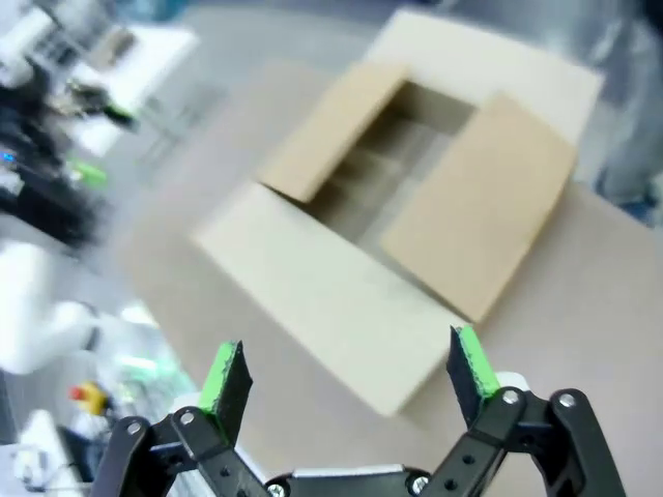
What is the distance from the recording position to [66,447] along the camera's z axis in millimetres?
674

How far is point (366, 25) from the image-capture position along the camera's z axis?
2.025 m

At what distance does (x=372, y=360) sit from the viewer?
14.17 inches

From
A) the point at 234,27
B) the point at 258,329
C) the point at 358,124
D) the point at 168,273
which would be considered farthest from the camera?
the point at 234,27

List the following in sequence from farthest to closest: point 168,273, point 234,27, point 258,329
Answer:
point 234,27
point 168,273
point 258,329

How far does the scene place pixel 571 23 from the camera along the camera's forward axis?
5.205ft

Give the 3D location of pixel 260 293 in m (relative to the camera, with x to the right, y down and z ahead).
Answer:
(-0.085, 0.047, 0.435)

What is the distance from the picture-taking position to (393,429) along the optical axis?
1.413 ft

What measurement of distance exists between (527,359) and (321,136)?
38.6 cm

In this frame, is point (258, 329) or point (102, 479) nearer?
point (102, 479)

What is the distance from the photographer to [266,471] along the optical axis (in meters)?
0.462

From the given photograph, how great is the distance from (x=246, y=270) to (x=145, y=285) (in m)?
0.344

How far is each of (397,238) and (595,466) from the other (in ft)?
1.014

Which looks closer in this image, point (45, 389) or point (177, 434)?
point (177, 434)

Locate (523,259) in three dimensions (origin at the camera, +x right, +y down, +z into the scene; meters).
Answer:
(0.248, 0.008, 0.454)

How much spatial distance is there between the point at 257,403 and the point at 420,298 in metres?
0.293

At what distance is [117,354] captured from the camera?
0.681 metres

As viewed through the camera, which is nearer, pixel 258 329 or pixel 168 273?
pixel 258 329

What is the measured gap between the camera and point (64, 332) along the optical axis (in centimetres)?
54.2

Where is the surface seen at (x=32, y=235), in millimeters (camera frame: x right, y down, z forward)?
(-2565, -152, 2505)

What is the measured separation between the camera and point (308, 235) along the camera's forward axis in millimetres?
447

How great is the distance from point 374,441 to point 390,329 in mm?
173

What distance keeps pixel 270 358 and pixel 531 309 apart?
0.362m
